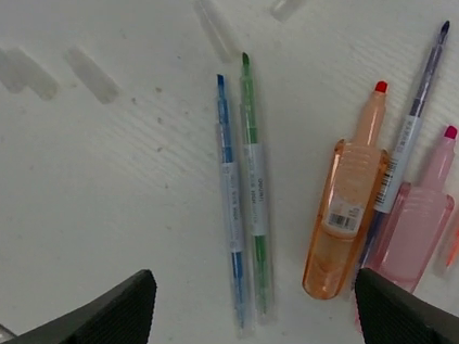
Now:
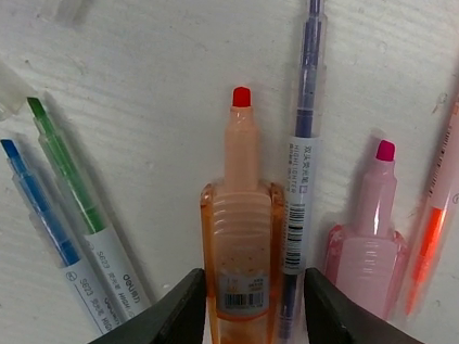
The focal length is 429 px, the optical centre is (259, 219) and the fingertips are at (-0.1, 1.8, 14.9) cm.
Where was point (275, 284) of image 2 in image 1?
[366, 217]
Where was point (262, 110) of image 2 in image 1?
[390, 96]
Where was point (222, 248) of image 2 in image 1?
[339, 178]
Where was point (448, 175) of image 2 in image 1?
out of view
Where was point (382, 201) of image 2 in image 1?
[443, 166]
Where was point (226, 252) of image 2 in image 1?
[341, 182]
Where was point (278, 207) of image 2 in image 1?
[382, 164]
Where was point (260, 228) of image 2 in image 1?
[368, 172]
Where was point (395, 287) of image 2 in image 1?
[441, 234]
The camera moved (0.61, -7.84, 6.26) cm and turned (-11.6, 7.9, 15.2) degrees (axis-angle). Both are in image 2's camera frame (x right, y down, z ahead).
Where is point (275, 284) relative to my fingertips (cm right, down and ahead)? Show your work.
Same point in image 1: (366, 217)
Lens distortion: small
Without the rotation = (366, 217) rotated by (11.6, -7.9, -15.2) degrees = (292, 110)
Disparity in y = 110 − 284 = -174 px
Pixels from centre = 110 − 219 = -109 px
Depth = (focal length × move down − pixels from centre × move ahead) ÷ disparity = (429 × (-7.84) − (-109) × 6.26) ÷ (-174) = (-3363.36 − (-682.34)) ÷ (-174) = -2681.02 ÷ (-174) = 15.4 cm
Right of the camera = (x − centre x) × depth ÷ focal length = (275 − 259) × 15.4 ÷ 429 = 0.6 cm
Down from the camera = (y − centre y) × depth ÷ focal length = (284 − 219) × 15.4 ÷ 429 = 2.3 cm
Offset = (right, down, depth) − fingertips = (0.6, 2.3, 15.4) − (-0.1, 1.8, 14.9) = (0.7, 0.5, 0.5) cm
Between the fingers? yes
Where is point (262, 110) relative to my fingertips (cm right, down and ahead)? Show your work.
Same point in image 1: (390, 96)
Lens distortion: small
Without the rotation = (390, 96) rotated by (11.6, -7.9, -15.2) degrees = (286, -25)
Disparity in y = -25 − 110 = -135 px
Pixels from centre = -25 − 219 = -244 px
Depth = (focal length × move down − pixels from centre × move ahead) ÷ disparity = (429 × (-7.84) − (-244) × 6.26) ÷ (-135) = (-3363.36 − (-1527.44)) ÷ (-135) = -1835.92 ÷ (-135) = 13.6 cm
Right of the camera = (x − centre x) × depth ÷ focal length = (262 − 259) × 13.6 ÷ 429 = 0.1 cm
Down from the camera = (y − centre y) × depth ÷ focal length = (110 − 219) × 13.6 ÷ 429 = -3.5 cm
Offset = (right, down, depth) − fingertips = (0.1, -3.5, 13.6) − (-0.1, 1.8, 14.9) = (0.2, -5.3, -1.3) cm
Between the fingers? no
